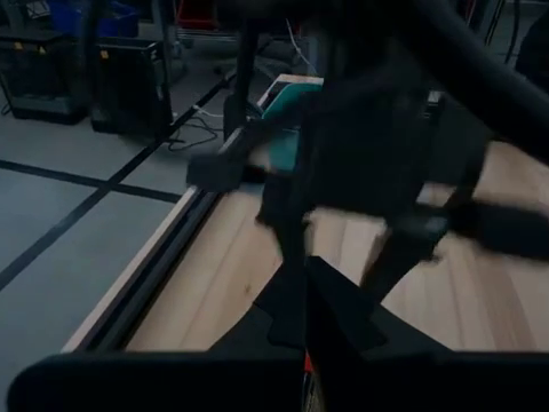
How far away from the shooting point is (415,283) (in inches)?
12.07

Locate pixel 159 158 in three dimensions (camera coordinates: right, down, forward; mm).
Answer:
(-664, -273, 2123)

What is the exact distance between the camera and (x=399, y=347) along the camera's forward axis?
0.058m

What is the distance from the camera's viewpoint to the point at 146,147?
2213mm

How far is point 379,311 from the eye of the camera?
70 mm

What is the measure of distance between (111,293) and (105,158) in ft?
6.681

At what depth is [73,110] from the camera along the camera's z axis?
242.5cm

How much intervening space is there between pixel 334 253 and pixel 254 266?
73 mm

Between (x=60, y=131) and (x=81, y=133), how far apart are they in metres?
0.156

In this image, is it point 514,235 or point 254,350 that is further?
point 514,235

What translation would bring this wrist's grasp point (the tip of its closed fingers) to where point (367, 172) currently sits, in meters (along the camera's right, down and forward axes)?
(0.025, -0.032, 0.023)

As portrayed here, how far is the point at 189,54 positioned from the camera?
11.671 ft

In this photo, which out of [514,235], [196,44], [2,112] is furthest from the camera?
[196,44]

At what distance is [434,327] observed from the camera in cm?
27.2

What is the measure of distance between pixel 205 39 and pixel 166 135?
5.169 feet

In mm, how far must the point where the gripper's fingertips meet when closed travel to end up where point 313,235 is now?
237

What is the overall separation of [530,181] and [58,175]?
2.089 meters

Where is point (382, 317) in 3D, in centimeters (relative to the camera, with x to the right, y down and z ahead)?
(2.0, 2.1, 6.8)

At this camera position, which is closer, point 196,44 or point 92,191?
point 92,191

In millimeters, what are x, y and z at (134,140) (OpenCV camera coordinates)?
(-875, -410, 2289)

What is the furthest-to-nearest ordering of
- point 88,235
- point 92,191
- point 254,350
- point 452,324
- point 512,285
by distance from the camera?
1. point 92,191
2. point 88,235
3. point 512,285
4. point 452,324
5. point 254,350

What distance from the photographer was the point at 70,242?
153.6 centimetres

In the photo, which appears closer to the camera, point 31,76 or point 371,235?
point 371,235

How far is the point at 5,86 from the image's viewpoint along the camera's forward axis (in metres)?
2.412

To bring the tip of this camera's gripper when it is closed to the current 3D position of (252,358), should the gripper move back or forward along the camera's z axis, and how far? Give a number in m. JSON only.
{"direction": "back", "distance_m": 0.075}

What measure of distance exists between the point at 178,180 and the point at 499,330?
1.810m

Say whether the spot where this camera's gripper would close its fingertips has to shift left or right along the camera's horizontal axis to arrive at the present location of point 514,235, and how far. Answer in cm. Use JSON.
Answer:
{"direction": "right", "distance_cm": 10.0}
